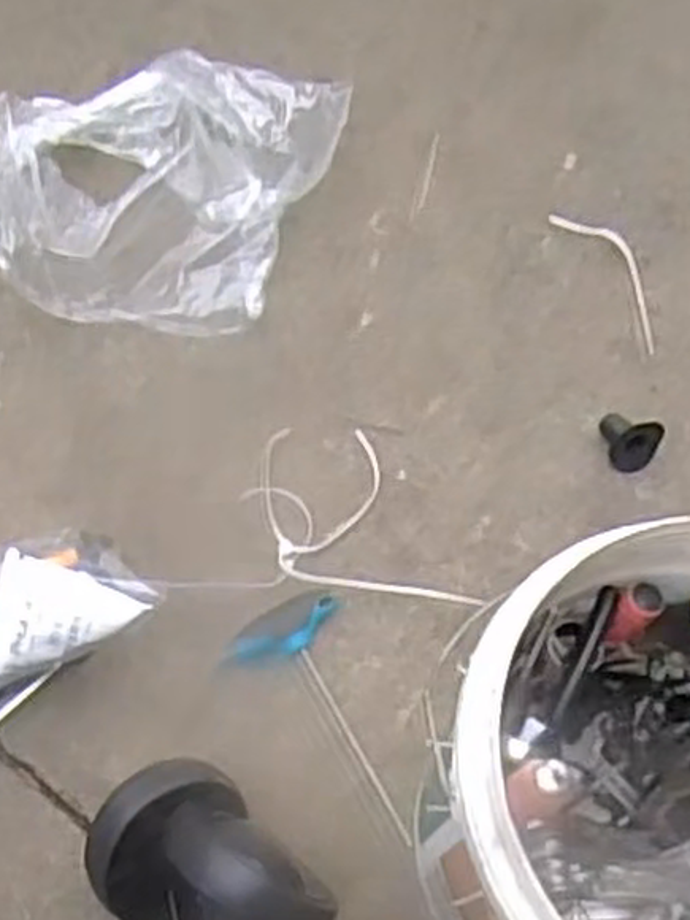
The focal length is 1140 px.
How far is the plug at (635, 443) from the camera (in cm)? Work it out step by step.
Endpoints: (598, 431), (665, 431)
Real size: about 5.2 cm
Size in pixels = 665 - 598 = 67 px
Depth = focal length * real size / size in pixels = 1140 * 5.2 / 67 = 88.5 cm
